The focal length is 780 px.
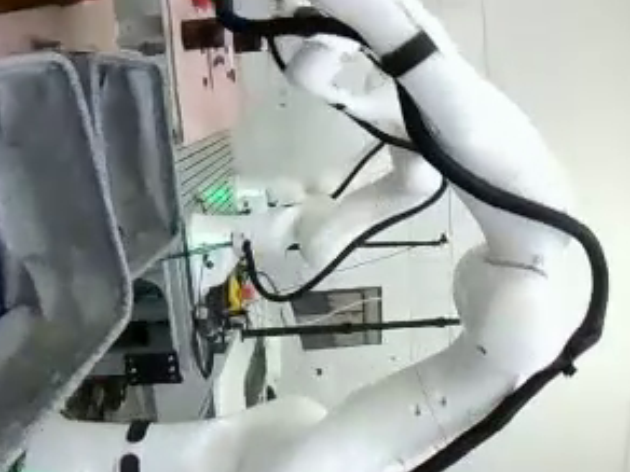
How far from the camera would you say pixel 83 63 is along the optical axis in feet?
2.172

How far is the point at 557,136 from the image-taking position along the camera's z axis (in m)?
3.420

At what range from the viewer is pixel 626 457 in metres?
3.740

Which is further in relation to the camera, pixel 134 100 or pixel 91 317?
pixel 134 100

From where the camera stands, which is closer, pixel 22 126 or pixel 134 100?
pixel 22 126

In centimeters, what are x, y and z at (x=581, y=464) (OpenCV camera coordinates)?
(141.5, 113.7, 378.9)

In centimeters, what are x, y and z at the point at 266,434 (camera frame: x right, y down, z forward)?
(-5.5, 23.5, 90.7)

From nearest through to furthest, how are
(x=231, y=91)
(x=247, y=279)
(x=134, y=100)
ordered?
(x=134, y=100) → (x=247, y=279) → (x=231, y=91)

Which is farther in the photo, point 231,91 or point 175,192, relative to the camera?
point 231,91

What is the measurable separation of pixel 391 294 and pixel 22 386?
2.908 m

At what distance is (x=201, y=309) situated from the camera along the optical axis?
205.8cm

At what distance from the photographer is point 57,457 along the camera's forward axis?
0.887 meters

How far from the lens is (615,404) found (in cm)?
368.3

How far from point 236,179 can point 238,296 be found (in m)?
0.865

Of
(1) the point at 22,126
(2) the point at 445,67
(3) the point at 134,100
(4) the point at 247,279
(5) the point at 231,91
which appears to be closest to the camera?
(1) the point at 22,126

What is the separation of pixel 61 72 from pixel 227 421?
0.514m

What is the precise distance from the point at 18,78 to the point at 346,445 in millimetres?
508

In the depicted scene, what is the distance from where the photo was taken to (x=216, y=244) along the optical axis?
2.042 metres

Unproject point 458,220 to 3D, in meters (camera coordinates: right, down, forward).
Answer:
(0.605, -0.071, 3.258)

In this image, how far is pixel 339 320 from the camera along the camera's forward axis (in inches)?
116.33

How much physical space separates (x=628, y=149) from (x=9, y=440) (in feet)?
11.267

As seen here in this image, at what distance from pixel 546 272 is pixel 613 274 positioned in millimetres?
3059

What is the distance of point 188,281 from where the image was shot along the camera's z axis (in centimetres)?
195.5
